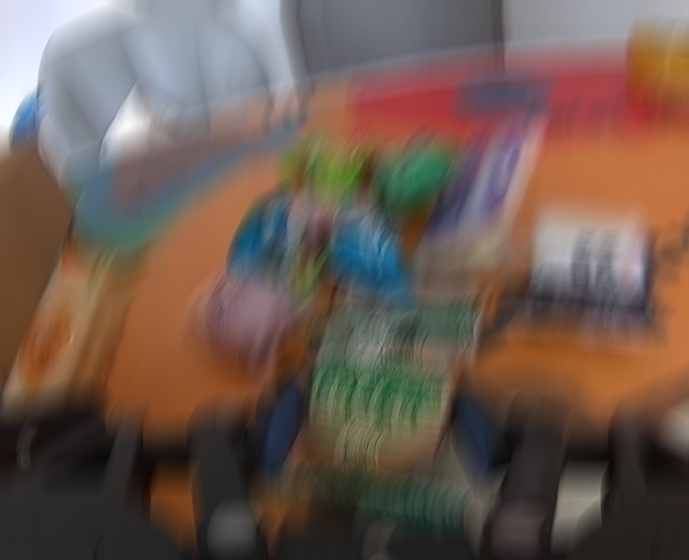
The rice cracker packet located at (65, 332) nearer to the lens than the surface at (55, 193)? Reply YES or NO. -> YES
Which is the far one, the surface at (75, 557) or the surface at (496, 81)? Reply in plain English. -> Of the surface at (75, 557) and the surface at (496, 81), the one with the larger depth is the surface at (496, 81).
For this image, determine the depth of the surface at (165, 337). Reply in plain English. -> By my estimate, the surface at (165, 337) is 24.0 cm from the camera.
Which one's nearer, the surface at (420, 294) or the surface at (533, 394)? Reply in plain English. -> Comparing the surface at (420, 294) and the surface at (533, 394), the smaller distance from the camera belongs to the surface at (533, 394).
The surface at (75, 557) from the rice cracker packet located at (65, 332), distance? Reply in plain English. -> As the crow flies, the surface at (75, 557) to the rice cracker packet located at (65, 332) is 12.4 cm.
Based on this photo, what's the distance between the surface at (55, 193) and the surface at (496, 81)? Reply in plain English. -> The actual distance between the surface at (55, 193) and the surface at (496, 81) is close to 41.2 cm.
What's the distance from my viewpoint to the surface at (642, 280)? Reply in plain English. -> The surface at (642, 280) is at a depth of 16.1 cm.
